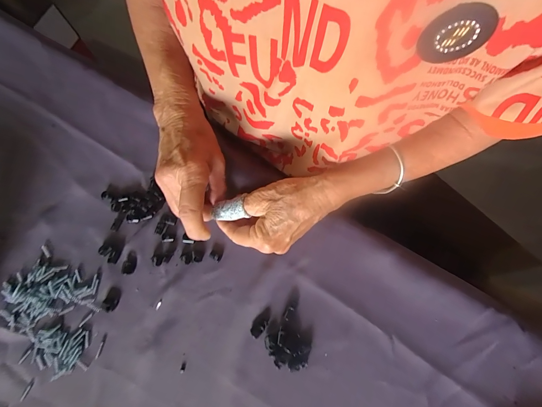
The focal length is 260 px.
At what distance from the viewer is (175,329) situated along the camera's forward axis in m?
0.29

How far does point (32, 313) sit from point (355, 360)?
14.04 inches

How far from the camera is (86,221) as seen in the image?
0.31 m

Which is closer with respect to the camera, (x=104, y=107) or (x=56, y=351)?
(x=56, y=351)

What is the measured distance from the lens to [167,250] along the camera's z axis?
0.31 meters

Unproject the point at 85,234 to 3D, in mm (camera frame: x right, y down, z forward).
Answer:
(-219, 36, 312)

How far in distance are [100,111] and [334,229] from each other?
0.34 meters

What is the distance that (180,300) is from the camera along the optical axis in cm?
29.9

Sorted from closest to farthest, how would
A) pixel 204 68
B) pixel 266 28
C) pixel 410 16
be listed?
pixel 410 16
pixel 266 28
pixel 204 68

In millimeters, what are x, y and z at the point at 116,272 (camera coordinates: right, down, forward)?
(-176, 79, 302)

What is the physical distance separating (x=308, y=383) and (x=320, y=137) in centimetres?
25.7

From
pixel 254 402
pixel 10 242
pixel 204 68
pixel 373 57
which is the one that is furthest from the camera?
pixel 10 242

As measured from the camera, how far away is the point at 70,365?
0.915 ft

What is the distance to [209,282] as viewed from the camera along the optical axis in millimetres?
304

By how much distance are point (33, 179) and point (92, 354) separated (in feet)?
0.72

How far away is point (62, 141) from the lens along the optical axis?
336mm

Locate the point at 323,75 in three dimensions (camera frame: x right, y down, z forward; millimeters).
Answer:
(38, -92, 190)

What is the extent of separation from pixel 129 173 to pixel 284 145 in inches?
7.74

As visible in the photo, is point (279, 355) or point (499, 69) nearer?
point (499, 69)

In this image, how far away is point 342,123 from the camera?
0.692 feet

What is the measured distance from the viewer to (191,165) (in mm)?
237

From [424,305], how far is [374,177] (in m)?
0.17
